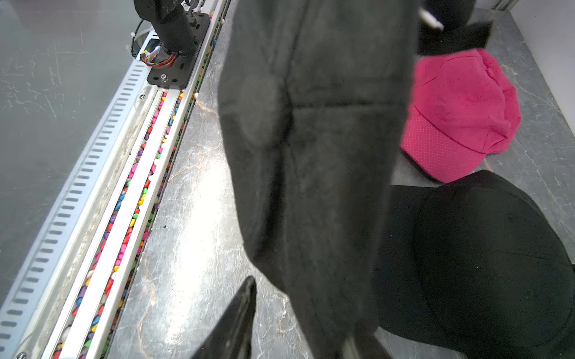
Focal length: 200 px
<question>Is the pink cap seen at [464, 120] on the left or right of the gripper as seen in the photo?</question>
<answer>right</answer>
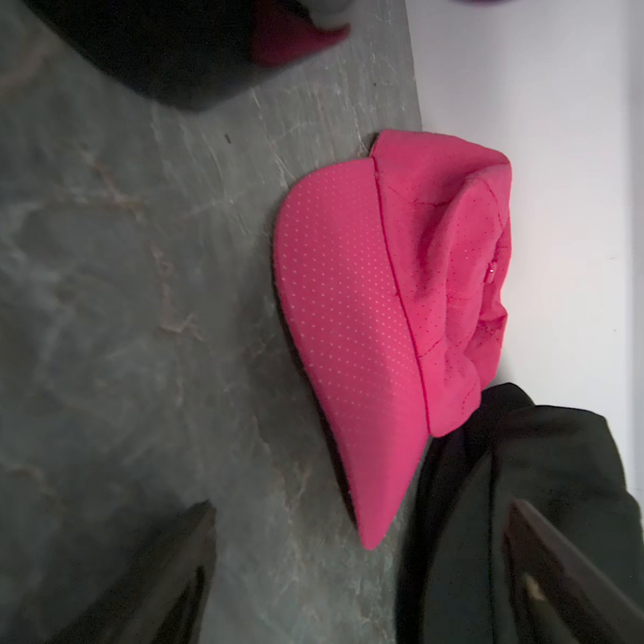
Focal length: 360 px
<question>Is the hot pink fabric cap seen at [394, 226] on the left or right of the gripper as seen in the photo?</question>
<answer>right</answer>
